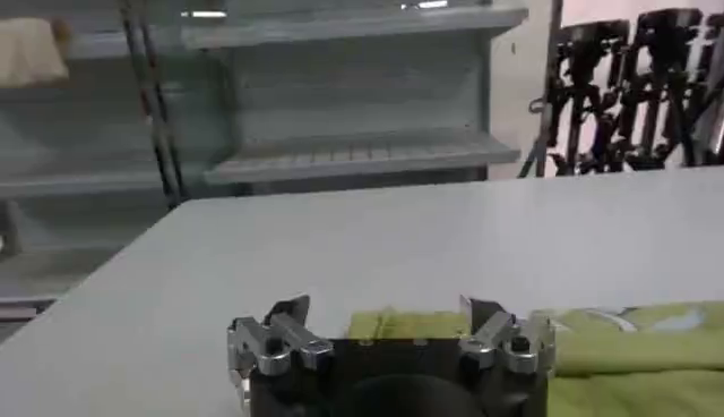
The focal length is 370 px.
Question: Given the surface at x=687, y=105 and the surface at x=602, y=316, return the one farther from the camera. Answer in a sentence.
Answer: Looking at the surface at x=687, y=105 and the surface at x=602, y=316, the one further back is the surface at x=687, y=105.

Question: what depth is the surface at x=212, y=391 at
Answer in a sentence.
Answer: From the viewpoint of this photo, the surface at x=212, y=391 is 24.9 cm away.

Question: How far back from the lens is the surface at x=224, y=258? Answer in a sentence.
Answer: The camera is separated from the surface at x=224, y=258 by 42.5 cm.

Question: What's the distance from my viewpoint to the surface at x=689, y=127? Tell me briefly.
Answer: The surface at x=689, y=127 sits 124.6 cm from the camera.

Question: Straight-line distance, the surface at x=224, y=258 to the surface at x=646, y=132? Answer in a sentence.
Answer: The 3D distance between the surface at x=224, y=258 and the surface at x=646, y=132 comes to 135.5 cm.

